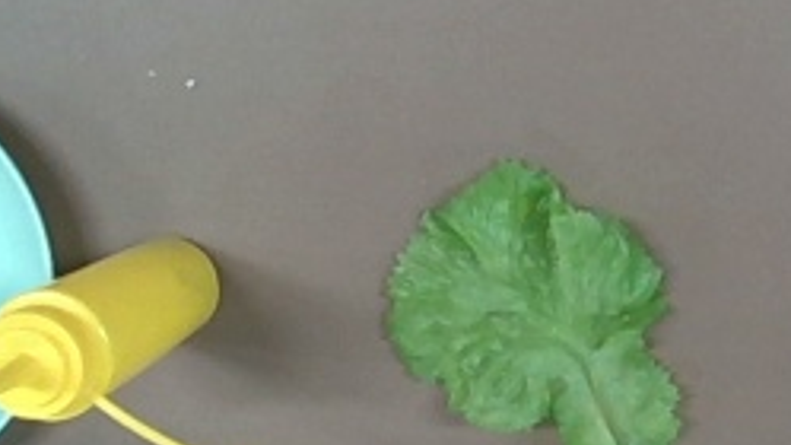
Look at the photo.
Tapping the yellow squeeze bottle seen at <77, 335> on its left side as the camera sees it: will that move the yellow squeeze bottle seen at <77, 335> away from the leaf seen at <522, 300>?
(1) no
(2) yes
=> 1
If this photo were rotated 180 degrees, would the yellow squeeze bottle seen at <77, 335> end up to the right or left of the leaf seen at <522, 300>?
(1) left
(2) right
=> 2
